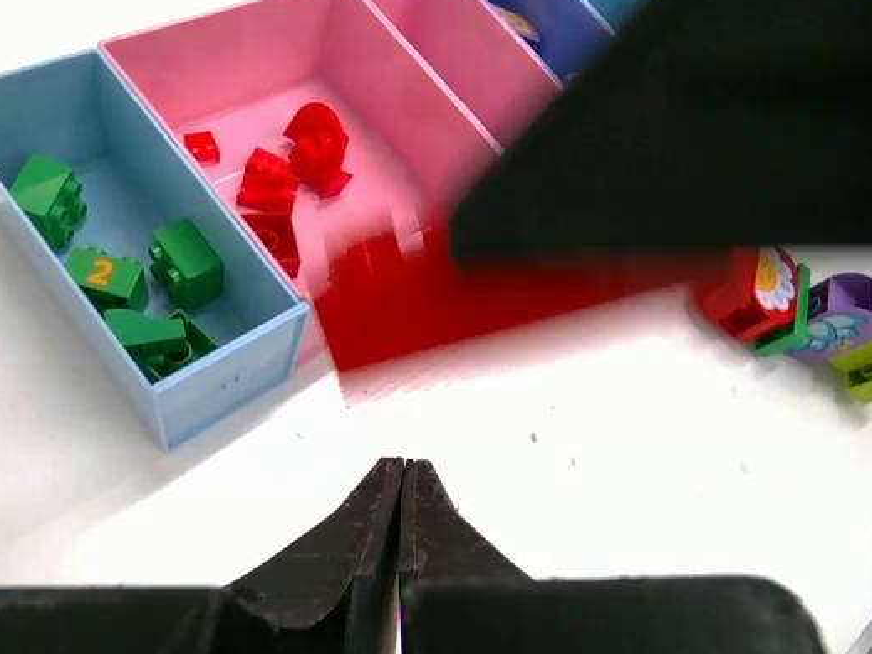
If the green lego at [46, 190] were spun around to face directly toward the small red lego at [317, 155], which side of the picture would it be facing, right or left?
right
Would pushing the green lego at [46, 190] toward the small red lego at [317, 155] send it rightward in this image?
yes
